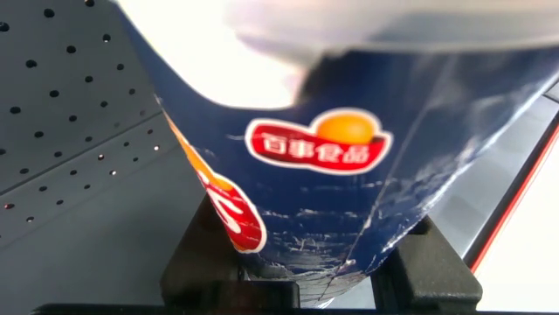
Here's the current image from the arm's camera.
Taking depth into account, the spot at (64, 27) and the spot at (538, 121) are 0.576 m apart.
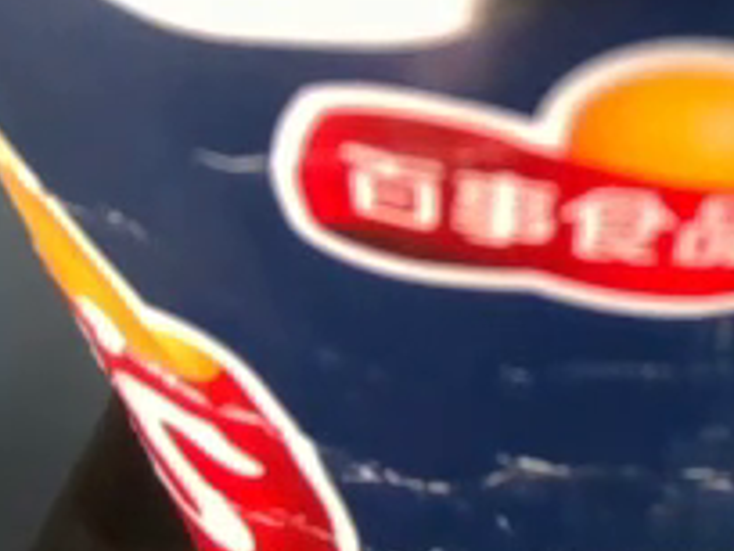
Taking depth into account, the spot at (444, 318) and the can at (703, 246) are 0.010 m apart.
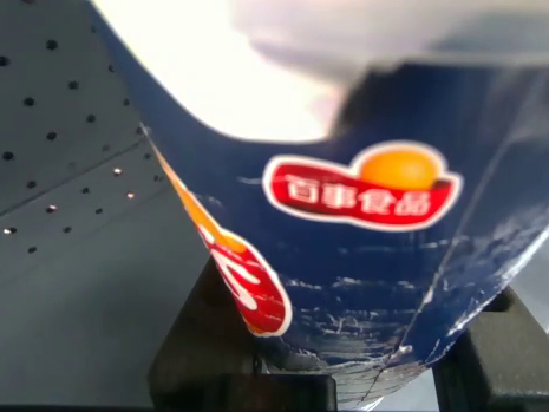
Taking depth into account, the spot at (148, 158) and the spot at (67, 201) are 0.065 m apart.
